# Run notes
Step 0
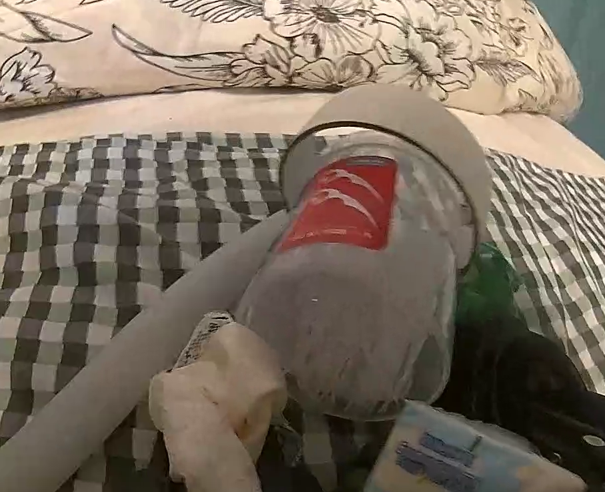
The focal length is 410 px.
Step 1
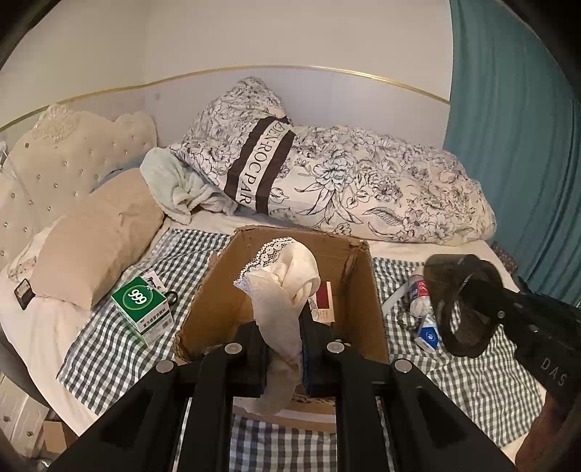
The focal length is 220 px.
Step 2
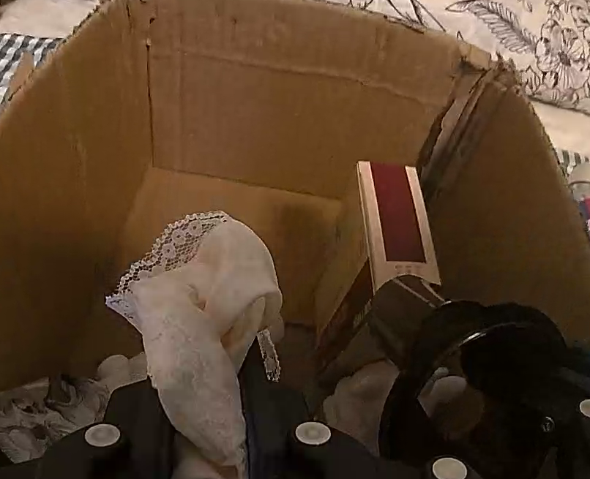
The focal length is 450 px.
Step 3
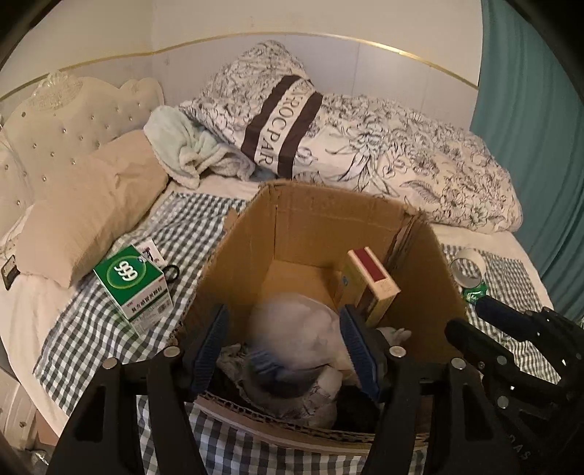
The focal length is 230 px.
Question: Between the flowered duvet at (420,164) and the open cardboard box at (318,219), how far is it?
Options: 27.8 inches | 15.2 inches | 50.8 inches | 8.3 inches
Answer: 15.2 inches

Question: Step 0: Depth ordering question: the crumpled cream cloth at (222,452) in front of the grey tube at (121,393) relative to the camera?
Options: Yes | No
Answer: Yes

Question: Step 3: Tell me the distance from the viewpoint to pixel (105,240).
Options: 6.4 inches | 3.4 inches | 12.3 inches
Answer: 12.3 inches

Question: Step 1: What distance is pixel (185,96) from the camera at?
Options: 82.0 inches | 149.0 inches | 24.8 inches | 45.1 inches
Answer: 45.1 inches

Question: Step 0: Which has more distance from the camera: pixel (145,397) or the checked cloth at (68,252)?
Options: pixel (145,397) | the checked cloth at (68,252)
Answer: the checked cloth at (68,252)

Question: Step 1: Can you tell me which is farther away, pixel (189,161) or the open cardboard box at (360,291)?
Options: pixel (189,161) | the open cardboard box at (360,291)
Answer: pixel (189,161)

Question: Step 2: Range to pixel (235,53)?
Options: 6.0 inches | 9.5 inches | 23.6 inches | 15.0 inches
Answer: 9.5 inches

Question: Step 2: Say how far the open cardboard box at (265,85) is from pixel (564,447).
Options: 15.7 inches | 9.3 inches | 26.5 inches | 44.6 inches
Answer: 9.3 inches

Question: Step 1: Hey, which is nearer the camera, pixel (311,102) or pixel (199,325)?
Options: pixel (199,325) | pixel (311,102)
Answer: pixel (199,325)

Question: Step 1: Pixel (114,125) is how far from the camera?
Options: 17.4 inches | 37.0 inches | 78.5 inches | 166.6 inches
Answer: 37.0 inches

